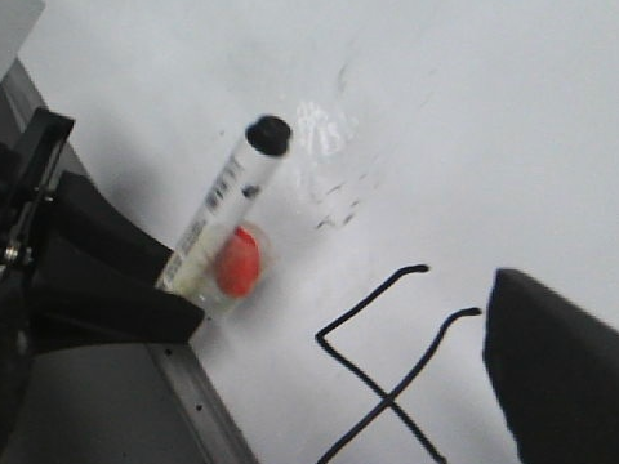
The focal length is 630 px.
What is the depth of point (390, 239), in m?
0.261
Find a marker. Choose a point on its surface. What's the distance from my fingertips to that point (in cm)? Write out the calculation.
Where the fingertips would meet: at (264, 321), depth: about 11.7 cm
Marker: at (253, 160), depth: about 20.8 cm
Forward = object depth - fingertip depth = 20.8 - 11.7 = 9.1 cm
Right of the fingertips: about -0.3 cm
Down from the fingertips: about -2.8 cm
Straight-line distance = sqrt(forward^2 + right^2 + down^2) = sqrt(9.1^2 + (-0.3)^2 + (-2.8)^2) = 9.5 cm
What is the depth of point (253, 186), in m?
0.214
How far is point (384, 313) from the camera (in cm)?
25.6
